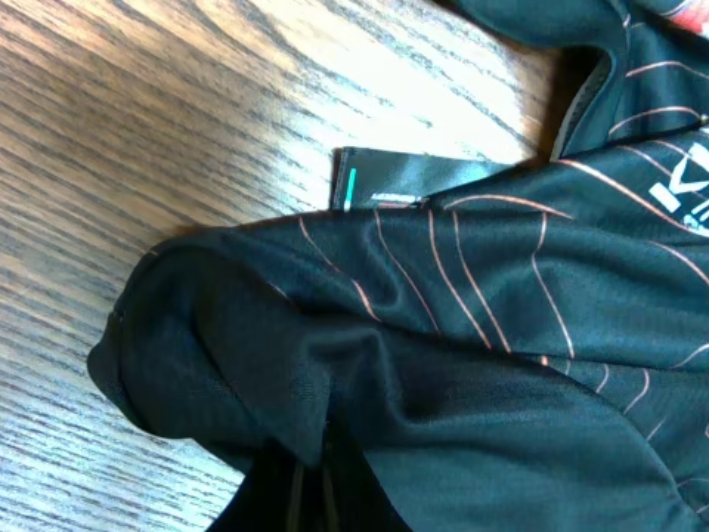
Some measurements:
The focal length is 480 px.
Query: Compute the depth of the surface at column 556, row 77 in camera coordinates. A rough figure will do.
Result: 0.12 metres.
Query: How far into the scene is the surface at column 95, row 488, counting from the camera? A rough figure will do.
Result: 0.10 metres.
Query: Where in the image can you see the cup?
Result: The camera can't see the cup from here.
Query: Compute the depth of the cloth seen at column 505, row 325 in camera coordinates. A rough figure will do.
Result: 0.12 metres.
